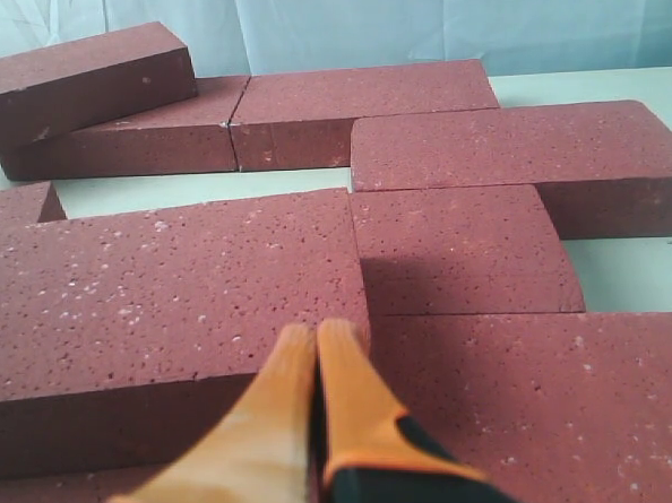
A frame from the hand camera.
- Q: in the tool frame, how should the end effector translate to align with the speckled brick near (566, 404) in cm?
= right 10.7 / down 8.9
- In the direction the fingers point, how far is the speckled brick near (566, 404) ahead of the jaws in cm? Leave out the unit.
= 9.6
